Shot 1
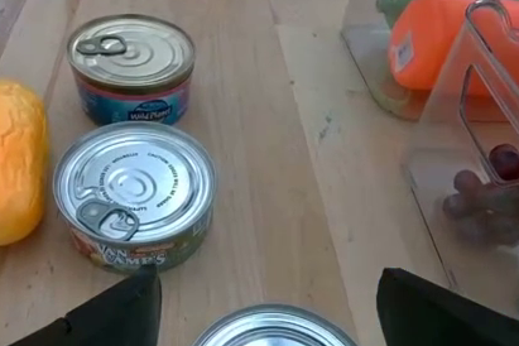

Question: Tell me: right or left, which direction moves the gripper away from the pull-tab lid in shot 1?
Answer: right

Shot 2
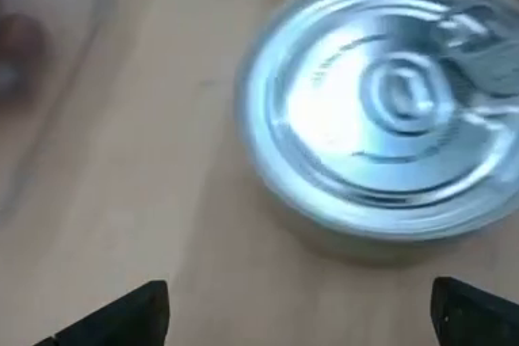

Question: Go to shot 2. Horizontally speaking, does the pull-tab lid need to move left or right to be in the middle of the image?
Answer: left

